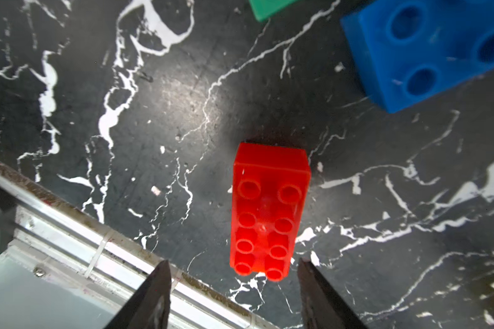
Suppose a depth-based mist overlay is applied to the picture. Which of the red brick at (270, 211) or the dark blue brick at (432, 36) would be hidden less by the mist?
the dark blue brick

When passing the dark blue brick at (432, 36) over to the red brick at (270, 211), does the object travel rightward in the photo?
no

If the gripper always grabs whichever remaining object is closest to the camera, would it grab the red brick at (270, 211) later than the dark blue brick at (432, 36)?
yes

If you rotated this photo by 180 degrees, would the dark blue brick at (432, 36) be the higher of the two, compared with the red brick at (270, 211)?
no

If you slide a sheet of paper up over the printed photo from its bottom edge, which of the red brick at (270, 211) or the dark blue brick at (432, 36) gets hidden first?
the red brick

If the red brick at (270, 211) tows the dark blue brick at (432, 36) behind it, which way is the pair heading in the image, right or left?
left

